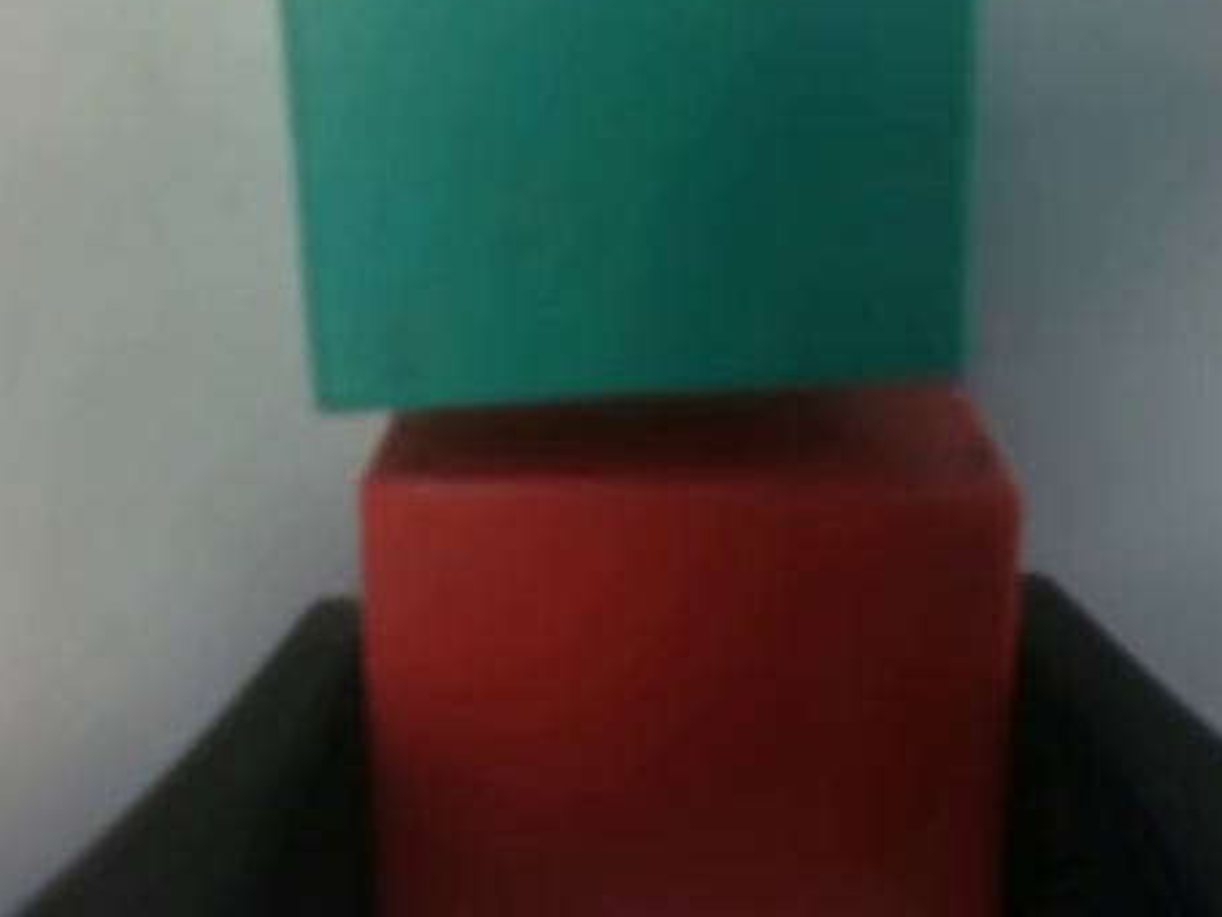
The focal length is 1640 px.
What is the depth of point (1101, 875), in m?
0.100
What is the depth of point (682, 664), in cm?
10.3
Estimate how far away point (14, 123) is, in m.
0.127
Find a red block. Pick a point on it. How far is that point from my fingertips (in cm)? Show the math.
Where the fingertips would meet: pixel (642, 680), depth ≈ 12.0 cm
Red block: pixel (685, 677), depth ≈ 10.3 cm
Forward = object depth − fingertip depth = 10.3 − 12.0 = -1.7 cm
Right of the fingertips ≈ 0.2 cm
Down from the fingertips ≈ -0.4 cm
Distance = √(forward² + right² + down²) = √((-1.7)² + 0.2² + (-0.4)²) = 1.8 cm
